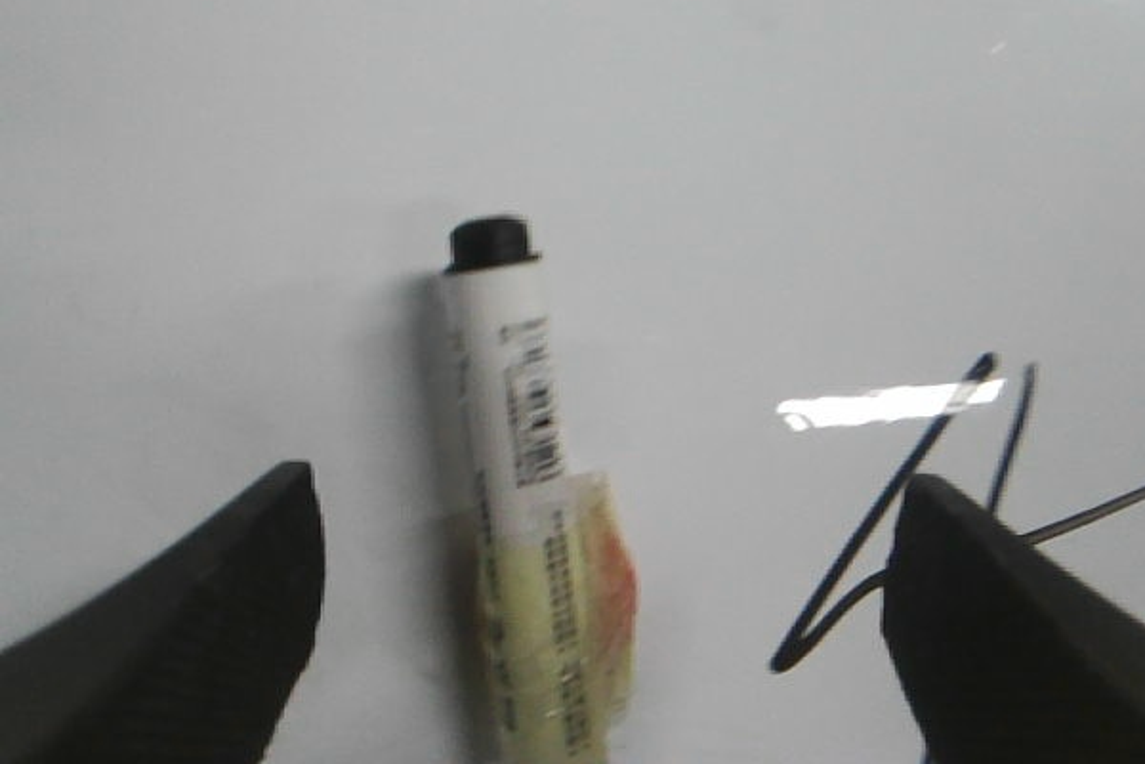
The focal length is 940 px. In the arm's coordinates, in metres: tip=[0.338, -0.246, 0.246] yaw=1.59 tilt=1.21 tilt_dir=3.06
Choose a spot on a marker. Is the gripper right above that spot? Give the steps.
Marker: pixel (525, 480)
Spot straight below the gripper: (502, 722)
Gap right in the image ≈ -0.006 m (measured parallel to the ground, though from here the point appears right of the landing spot)
Gap up in the image ≈ 0.024 m
Image right, in the arm's axes = (cos(yaw), sin(yaw)) = (cos(1.59), sin(1.59)) = (-0.019, 1.000)
Image up, in the arm's axes = (-sin(yaw), cos(yaw)) = (-1.000, -0.019)
Move = gap right × image right + gap up × image up = -0.006 × (-0.019, 1.000) + 0.024 × (-1.000, -0.019) = (-0.024, -0.006) m
Target = tip + move = (0.338, -0.246) + (-0.024, -0.006) = (0.314, -0.252) m
Length of the move = √((-0.024)² + (-0.006)²) = 0.025 m
Lined up (within 0.02 m)? 0.025 ≥ 0.02, so no
